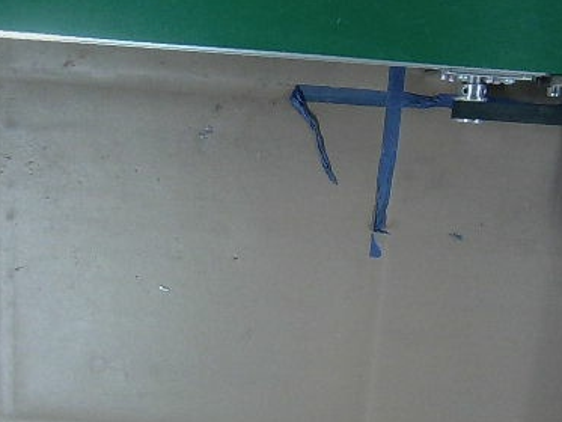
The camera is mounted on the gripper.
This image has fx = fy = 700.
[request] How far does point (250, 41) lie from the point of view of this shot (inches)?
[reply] 14.7in
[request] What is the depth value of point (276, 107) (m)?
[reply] 0.449m
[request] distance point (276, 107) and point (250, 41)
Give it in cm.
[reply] 8.1cm
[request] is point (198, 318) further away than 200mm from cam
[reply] Yes
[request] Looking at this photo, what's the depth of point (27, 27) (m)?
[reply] 0.375m
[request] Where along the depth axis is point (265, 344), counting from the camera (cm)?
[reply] 47.2cm
